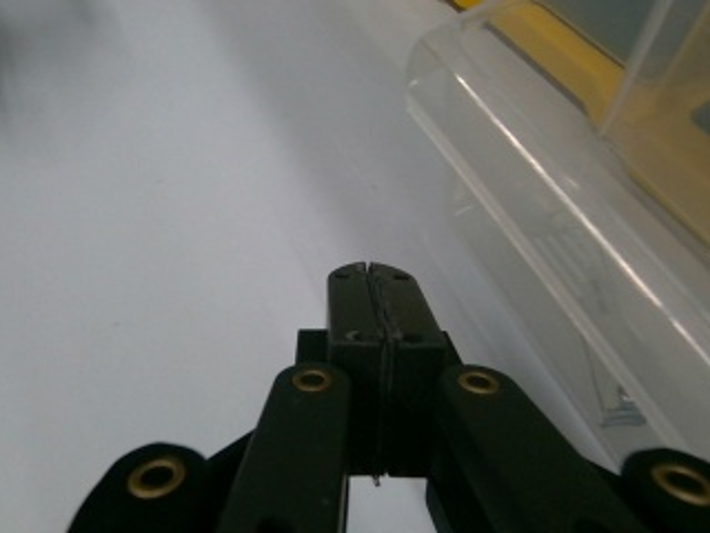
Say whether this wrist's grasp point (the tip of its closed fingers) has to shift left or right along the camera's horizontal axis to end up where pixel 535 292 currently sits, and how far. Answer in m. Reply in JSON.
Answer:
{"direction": "right", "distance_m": 0.068}

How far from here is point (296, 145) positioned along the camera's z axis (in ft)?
0.77

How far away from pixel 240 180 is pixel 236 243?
3.4 cm

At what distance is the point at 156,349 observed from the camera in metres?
0.19

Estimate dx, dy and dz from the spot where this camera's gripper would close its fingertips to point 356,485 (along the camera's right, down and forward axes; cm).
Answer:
(0.0, 6.5, 5.0)

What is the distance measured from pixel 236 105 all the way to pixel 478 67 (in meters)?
0.12

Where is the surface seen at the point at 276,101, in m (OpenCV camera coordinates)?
(-0.041, -0.086, 0.248)

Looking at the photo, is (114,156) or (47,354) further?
(114,156)

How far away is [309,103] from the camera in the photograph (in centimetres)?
24.5

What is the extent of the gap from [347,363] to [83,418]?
0.509ft

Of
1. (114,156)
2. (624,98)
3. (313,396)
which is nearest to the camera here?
(313,396)

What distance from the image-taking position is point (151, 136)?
0.811 ft

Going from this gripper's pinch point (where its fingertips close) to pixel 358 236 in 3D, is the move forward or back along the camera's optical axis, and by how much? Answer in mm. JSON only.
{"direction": "forward", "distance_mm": 94}

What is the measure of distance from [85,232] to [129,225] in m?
0.02

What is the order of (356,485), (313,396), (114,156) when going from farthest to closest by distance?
(114,156) > (356,485) > (313,396)

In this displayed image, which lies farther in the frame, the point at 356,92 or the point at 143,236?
the point at 356,92

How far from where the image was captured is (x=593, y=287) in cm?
18.6

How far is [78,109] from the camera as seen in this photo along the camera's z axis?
264mm

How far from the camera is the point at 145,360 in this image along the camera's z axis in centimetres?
19.1

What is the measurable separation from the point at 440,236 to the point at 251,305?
8.3 centimetres

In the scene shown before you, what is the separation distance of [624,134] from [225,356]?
0.18 m

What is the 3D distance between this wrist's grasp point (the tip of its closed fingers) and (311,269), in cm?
9.1

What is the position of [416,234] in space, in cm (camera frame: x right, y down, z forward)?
(2.5, -1.3, 20.4)

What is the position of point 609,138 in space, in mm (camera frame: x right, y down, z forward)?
(106, -53, 209)

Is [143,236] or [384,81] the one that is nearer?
[143,236]

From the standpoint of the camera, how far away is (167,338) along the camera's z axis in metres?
0.20

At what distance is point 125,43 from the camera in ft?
0.94
